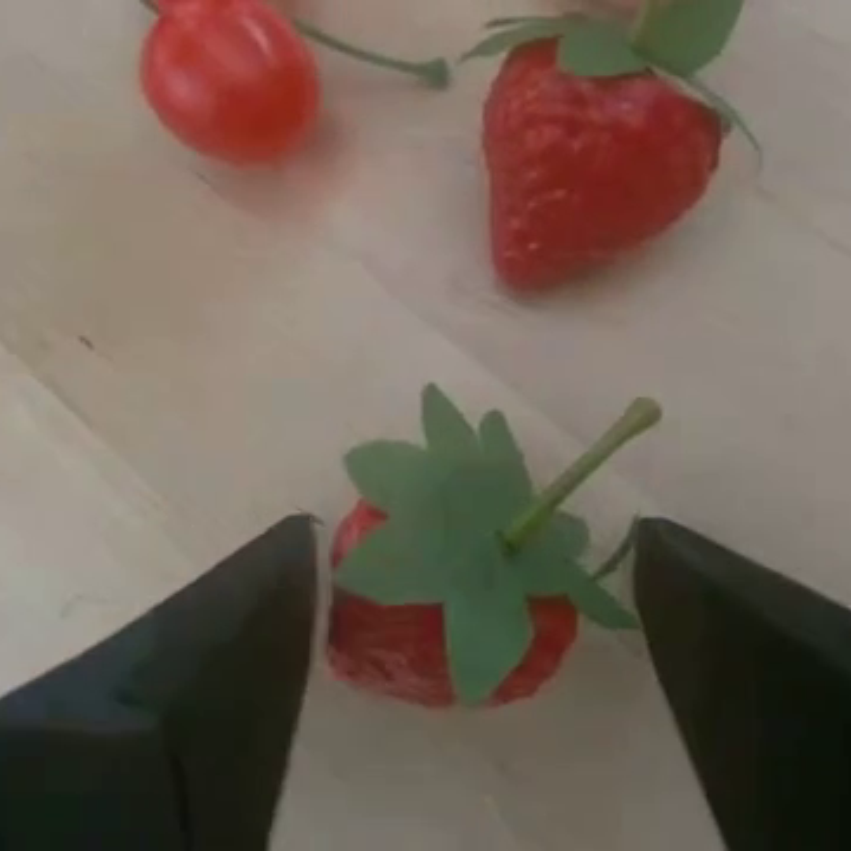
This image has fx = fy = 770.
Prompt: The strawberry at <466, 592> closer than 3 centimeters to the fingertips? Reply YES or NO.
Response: YES

